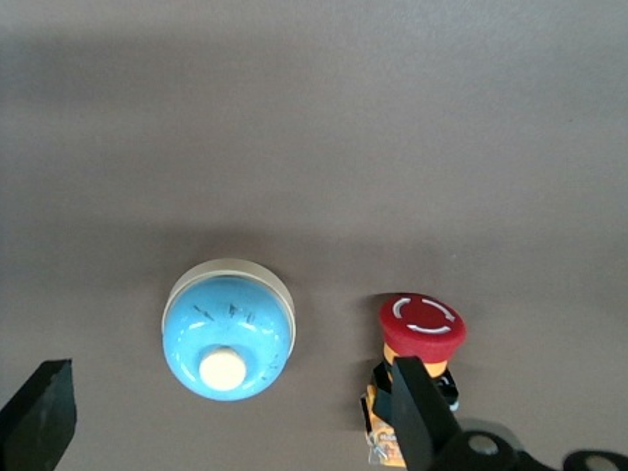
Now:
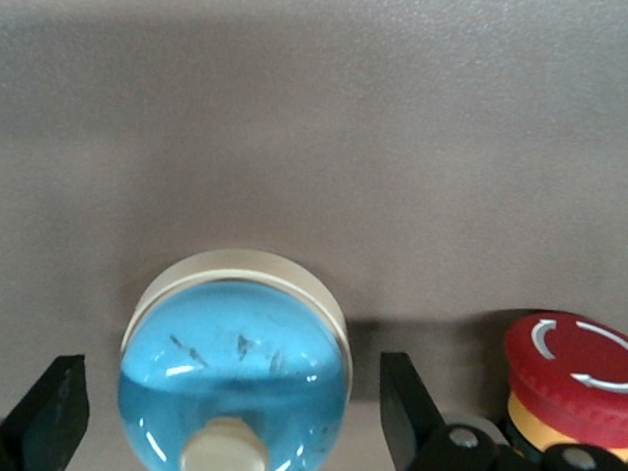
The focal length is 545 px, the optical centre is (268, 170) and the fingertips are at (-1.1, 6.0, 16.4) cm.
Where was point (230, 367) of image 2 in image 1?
[225, 322]
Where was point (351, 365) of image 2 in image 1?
[294, 326]
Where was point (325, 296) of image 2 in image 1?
[281, 287]
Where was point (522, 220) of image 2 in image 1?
[391, 241]
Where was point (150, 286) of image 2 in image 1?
[181, 278]
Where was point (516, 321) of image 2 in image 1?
[388, 299]
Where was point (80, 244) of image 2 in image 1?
[139, 253]
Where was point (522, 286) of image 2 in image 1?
[393, 279]
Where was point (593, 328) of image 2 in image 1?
[430, 302]
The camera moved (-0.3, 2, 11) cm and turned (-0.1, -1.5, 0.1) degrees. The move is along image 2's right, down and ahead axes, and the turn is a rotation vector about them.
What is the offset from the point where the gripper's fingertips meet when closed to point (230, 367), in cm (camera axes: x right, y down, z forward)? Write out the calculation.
Match in image 1: (225, 322)
Lens distortion: small
Without the rotation = (225, 322) rotated by (0.1, 1.5, -0.1) degrees = (240, 321)
Disparity in y = 321 − 367 = -46 px
Pixels from centre = 321 − 170 = 151 px
Depth = (focal length × move down − pixels from centre × move ahead) ÷ disparity = (545 × 2 − 151 × 11) ÷ (-46) = (1090 − 1661) ÷ (-46) = -571 ÷ (-46) = 12.4 cm
Right of the camera = (x − centre x) × depth ÷ focal length = (230 − 268) × 12.4 ÷ 545 = -0.9 cm
Down from the camera = (y − centre y) × depth ÷ focal length = (367 − 170) × 12.4 ÷ 545 = 4.5 cm
Offset = (right, down, depth) − fingertips = (-0.9, 4.5, 12.4) − (-1.1, 6.0, 16.4) = (0.2, -1.5, -4.0) cm
Between the fingers? no
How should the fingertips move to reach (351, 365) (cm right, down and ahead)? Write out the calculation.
Match in image 1: (294, 326)
Lens distortion: small
Without the rotation = (294, 326) rotated by (0.1, 1.5, -0.1) degrees = (309, 325)
Disparity in x = 309 − 351 = -42 px
Pixels from centre = 309 − 268 = 41 px
Depth = (focal length × move right − pixels from centre × move ahead) ÷ disparity = (545 × (-0.3) − 41 × 11) ÷ (-42) = (-163.5 − 451) ÷ (-42) = -614.5 ÷ (-42) = 14.6 cm
Right of the camera = (x − centre x) × depth ÷ focal length = (351 − 268) × 14.6 ÷ 545 = 2.2 cm
Down from the camera = (y − centre y) × depth ÷ focal length = (365 − 170) × 14.6 ÷ 545 = 5.2 cm
Offset = (right, down, depth) − fingertips = (2.2, 5.2, 14.6) − (-1.1, 6.0, 16.4) = (3.3, -0.8, -1.8) cm
Between the fingers? maybe
